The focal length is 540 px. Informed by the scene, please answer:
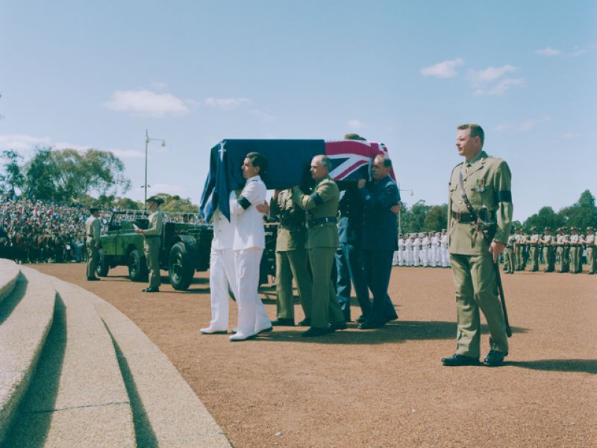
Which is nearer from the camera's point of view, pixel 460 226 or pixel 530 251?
pixel 460 226

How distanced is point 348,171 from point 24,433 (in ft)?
16.4

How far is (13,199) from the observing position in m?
30.4

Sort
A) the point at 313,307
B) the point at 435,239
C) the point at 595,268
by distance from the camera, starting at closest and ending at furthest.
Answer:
the point at 313,307
the point at 595,268
the point at 435,239

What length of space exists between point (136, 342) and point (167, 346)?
0.99 ft

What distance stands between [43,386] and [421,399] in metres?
2.45

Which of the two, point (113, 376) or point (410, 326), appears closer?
point (113, 376)

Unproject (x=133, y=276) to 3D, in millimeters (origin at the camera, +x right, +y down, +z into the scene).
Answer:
(-4093, 1303, 13258)

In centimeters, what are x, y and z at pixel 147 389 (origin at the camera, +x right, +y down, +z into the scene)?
(-103, 113, 365)

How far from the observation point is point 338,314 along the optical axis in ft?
20.6

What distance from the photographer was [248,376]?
4148 millimetres

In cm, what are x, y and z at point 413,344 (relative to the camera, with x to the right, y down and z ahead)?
(117, 123, 545)

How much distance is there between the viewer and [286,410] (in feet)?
11.0

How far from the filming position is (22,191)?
65312 mm

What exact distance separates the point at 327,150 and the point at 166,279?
28.5 ft

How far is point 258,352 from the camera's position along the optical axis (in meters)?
5.03

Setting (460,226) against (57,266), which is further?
(57,266)

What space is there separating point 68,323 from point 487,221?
4.39 m

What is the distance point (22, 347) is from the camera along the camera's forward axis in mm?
3824

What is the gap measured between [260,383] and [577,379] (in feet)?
7.87

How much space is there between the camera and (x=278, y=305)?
6.60 m

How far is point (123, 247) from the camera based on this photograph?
13.4 meters

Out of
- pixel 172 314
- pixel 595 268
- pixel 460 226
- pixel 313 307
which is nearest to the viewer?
pixel 460 226
